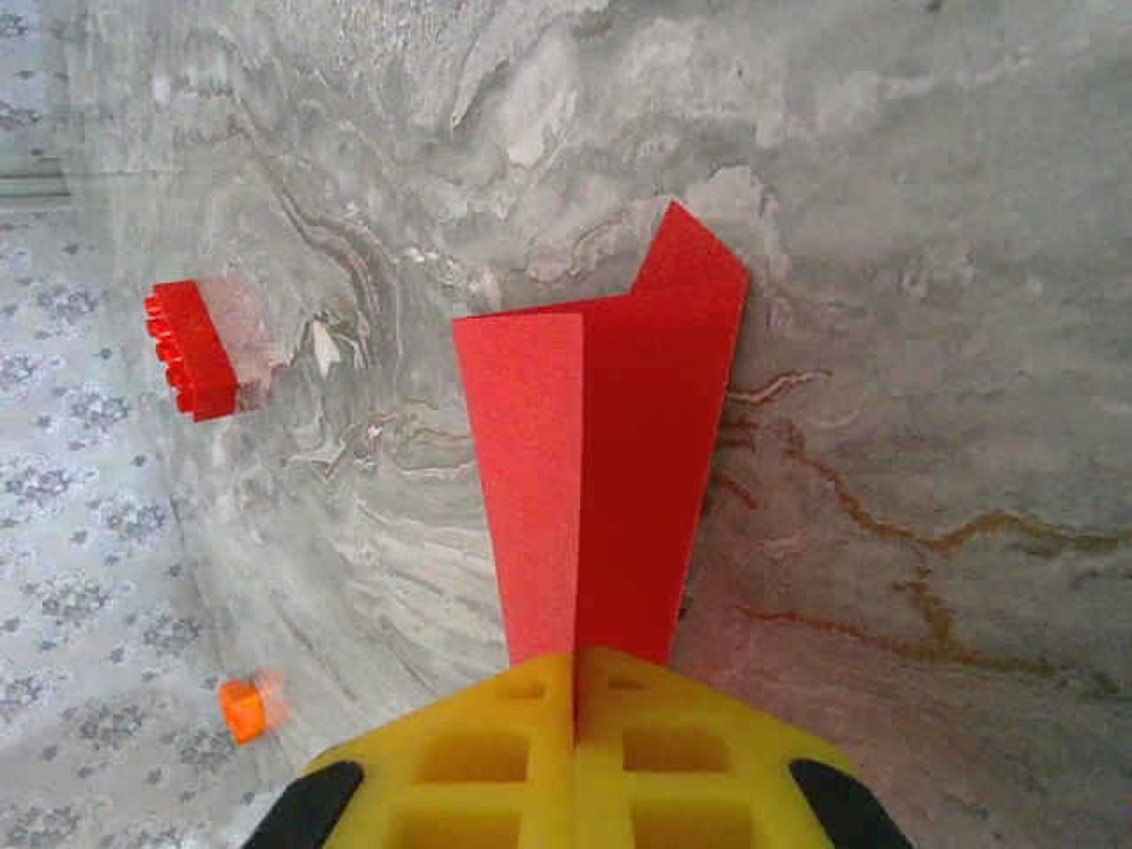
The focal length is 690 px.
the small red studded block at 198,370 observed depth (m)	0.320
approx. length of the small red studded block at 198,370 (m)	0.070
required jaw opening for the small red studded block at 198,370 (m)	0.027
